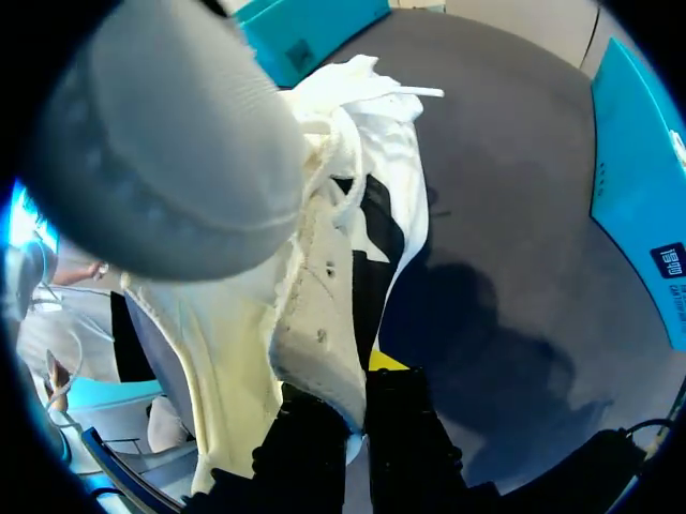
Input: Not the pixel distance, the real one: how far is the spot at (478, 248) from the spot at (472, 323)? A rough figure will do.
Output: 6 centimetres
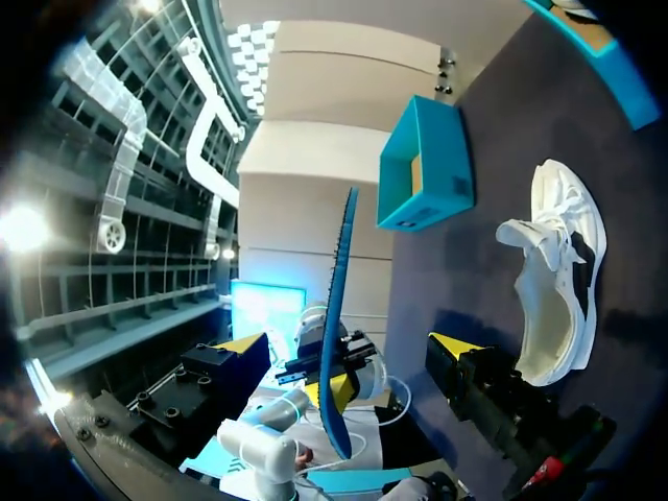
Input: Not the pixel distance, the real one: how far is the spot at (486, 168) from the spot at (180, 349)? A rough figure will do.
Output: 707 centimetres
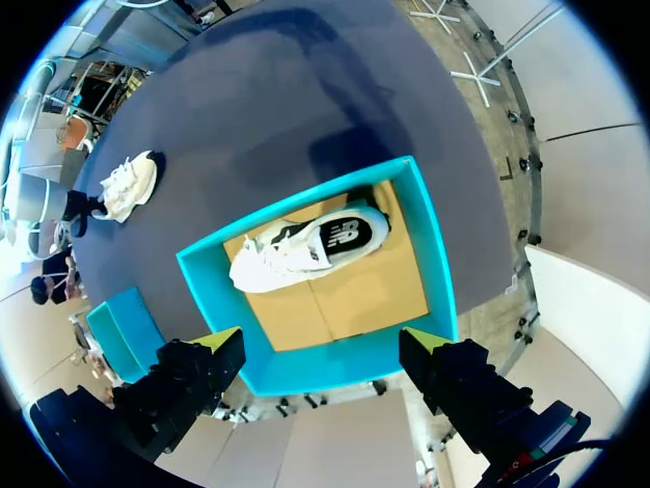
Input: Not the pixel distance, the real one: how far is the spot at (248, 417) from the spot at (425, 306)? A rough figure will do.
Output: 210 centimetres
